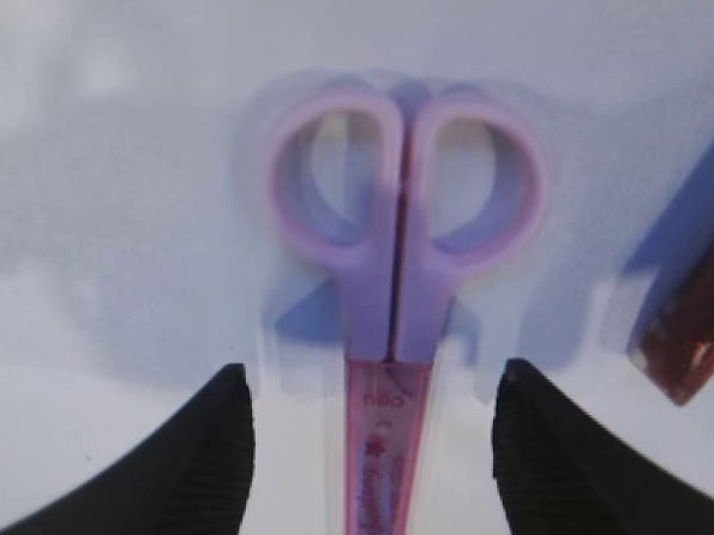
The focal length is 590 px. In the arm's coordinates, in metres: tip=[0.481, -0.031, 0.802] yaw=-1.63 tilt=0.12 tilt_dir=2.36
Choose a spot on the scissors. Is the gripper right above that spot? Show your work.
Scissors: at (403, 289)
Going straight down, the gripper lands at: (370, 374)
Gap right in the image ≈ 0.007 m
Gap up in the image ≈ 0.019 m
Image right, in the arm's axes = (cos(yaw), sin(yaw)) = (cos(-1.63), sin(-1.63)) = (-0.059, -0.998)
Image up, in the arm's axes = (-sin(yaw), cos(yaw)) = (0.998, -0.059)
Move = gap right × image right + gap up × image up = 0.007 × (-0.059, -0.998) + 0.019 × (0.998, -0.059) = (0.019, -0.008) m
Goal = tip + move = (0.481, -0.031) + (0.019, -0.008) = (0.500, -0.039) m
Distance to move = √(0.019² + (-0.008)²) = 0.021 m
Lined up (within 0.02 m)? 0.021 ≥ 0.02, so no
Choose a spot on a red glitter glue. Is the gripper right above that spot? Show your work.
Red glitter glue: at (703, 319)
Going straight down, the gripper lands at: (370, 374)
Gap right in the image ≈ 0.061 m
Gap up in the image ≈ 0.019 m
Image right, in the arm's axes = (cos(yaw), sin(yaw)) = (cos(-1.63), sin(-1.63)) = (-0.059, -0.998)
Image up, in the arm's axes = (-sin(yaw), cos(yaw)) = (0.998, -0.059)
Move = gap right × image right + gap up × image up = 0.061 × (-0.059, -0.998) + 0.019 × (0.998, -0.059) = (0.015, -0.062) m
Goal = tip + move = (0.481, -0.031) + (0.015, -0.062) = (0.496, -0.093) m
Distance to move = √(0.015² + (-0.062)²) = 0.064 m
Lined up (within 0.02 m)? 0.064 ≥ 0.02, so no
